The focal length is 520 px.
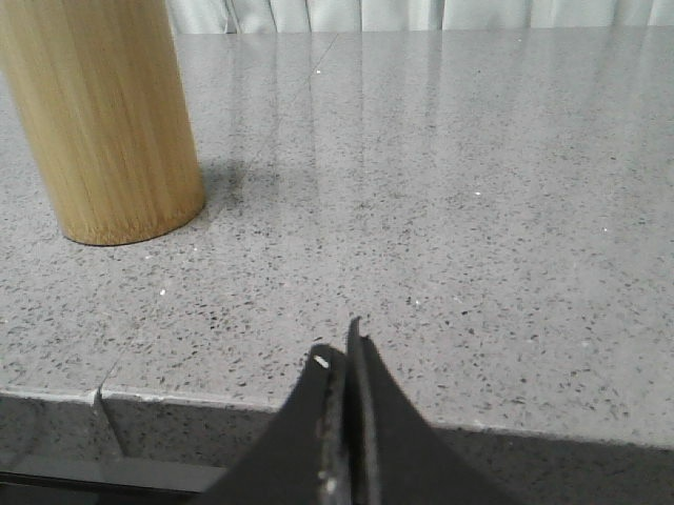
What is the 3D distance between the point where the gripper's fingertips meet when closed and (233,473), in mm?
51

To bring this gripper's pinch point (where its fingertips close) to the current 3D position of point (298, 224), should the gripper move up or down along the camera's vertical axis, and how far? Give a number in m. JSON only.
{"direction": "up", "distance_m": 0.041}

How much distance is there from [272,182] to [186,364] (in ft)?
0.516

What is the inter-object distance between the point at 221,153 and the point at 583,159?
0.245 metres

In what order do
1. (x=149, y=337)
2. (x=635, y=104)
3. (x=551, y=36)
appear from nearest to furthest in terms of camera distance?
(x=149, y=337) → (x=635, y=104) → (x=551, y=36)

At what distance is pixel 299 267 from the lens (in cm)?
25.0

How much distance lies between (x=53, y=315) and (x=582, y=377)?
0.709 ft

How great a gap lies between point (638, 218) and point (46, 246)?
0.311 m

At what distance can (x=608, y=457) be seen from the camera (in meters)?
0.166

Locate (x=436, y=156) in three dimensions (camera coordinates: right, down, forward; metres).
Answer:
(0.070, -0.057, 0.352)

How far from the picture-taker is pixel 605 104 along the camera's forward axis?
422mm

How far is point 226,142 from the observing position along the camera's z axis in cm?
39.2

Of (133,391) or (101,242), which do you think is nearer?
(133,391)

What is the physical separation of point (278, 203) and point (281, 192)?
1.5cm

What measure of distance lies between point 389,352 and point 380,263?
0.059 m

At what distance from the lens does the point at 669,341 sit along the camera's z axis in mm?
198

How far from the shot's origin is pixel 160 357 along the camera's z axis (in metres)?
0.204

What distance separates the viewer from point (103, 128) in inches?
9.49

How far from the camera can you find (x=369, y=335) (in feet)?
0.684

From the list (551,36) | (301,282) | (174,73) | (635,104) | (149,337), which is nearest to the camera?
(149,337)

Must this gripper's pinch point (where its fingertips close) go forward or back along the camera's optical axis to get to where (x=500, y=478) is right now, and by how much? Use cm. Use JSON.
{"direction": "forward", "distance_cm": 6.1}

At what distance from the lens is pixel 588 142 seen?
1.180 ft

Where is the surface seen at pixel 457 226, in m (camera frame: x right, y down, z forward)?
(0.066, -0.007, 0.275)

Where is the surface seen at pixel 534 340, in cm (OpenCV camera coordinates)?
(7.8, 3.9, 20.2)

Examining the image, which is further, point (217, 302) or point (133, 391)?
point (217, 302)

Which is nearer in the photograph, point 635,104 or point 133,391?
point 133,391

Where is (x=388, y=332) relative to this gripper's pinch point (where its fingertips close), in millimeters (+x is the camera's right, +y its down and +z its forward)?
(19, 5, 93)
